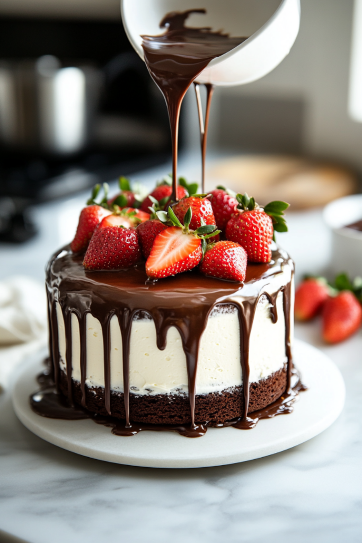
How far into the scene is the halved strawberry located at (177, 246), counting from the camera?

around 58.0 cm

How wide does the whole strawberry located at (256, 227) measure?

around 3.8 cm

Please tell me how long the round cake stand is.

around 19.9 cm

